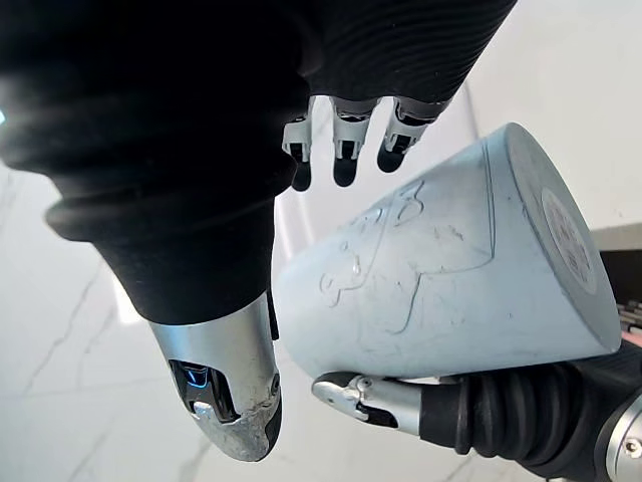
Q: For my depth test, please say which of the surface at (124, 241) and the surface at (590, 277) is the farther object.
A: That's the surface at (590, 277).
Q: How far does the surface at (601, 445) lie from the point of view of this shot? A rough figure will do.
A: Looks like 108 millimetres.
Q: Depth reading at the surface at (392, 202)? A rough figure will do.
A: The camera is 115 millimetres from the surface at (392, 202).
